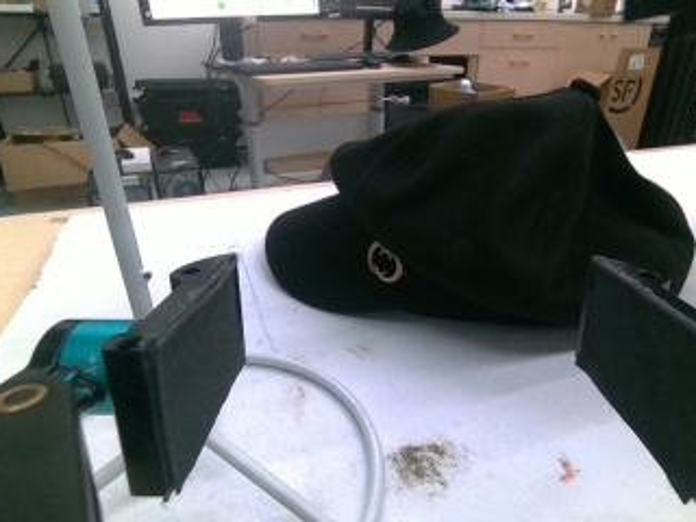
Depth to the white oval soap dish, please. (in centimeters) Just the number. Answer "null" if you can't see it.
null

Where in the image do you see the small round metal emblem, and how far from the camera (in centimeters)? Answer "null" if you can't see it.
386,262, 26.1 cm

